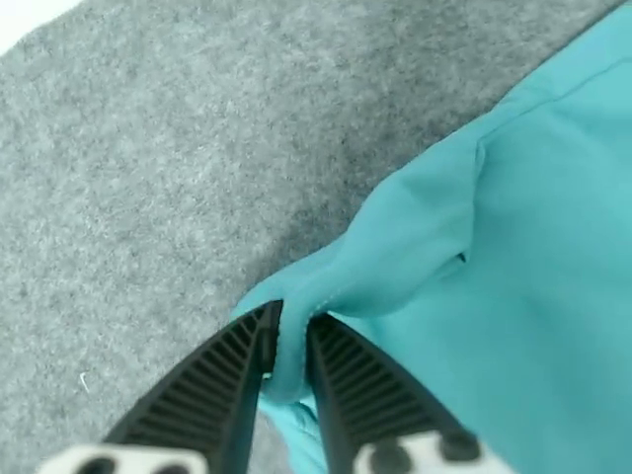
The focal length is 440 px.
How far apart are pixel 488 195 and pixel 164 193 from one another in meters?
0.150

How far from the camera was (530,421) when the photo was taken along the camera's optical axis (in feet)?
0.544

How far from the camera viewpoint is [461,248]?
165 mm

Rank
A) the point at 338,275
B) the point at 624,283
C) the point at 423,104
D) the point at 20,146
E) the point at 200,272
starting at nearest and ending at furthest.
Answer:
1. the point at 338,275
2. the point at 624,283
3. the point at 423,104
4. the point at 200,272
5. the point at 20,146

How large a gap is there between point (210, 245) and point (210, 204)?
0.020m

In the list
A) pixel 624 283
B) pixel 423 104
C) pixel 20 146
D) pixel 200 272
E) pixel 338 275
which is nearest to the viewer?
pixel 338 275

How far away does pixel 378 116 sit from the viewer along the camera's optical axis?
0.649 ft

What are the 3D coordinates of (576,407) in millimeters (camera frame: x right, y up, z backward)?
(95, -61, -163)

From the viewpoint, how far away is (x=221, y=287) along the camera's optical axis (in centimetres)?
21.2

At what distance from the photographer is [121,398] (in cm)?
22.2

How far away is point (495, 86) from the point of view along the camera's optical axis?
18.6 centimetres

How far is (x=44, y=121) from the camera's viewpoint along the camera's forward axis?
9.46 inches

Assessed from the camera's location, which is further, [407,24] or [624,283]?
[407,24]

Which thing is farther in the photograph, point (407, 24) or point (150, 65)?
point (150, 65)

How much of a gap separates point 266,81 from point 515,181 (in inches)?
4.72

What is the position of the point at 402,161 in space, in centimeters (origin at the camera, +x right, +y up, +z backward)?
(3.8, 3.4, -19.4)

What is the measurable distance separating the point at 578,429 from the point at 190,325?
167 mm

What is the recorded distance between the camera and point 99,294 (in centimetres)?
22.7

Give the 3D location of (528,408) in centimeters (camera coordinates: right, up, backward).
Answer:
(8.0, -6.3, -16.6)

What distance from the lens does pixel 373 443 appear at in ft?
0.263

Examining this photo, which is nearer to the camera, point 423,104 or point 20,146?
point 423,104

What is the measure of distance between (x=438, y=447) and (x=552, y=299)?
0.116 metres

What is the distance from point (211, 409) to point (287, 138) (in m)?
0.144
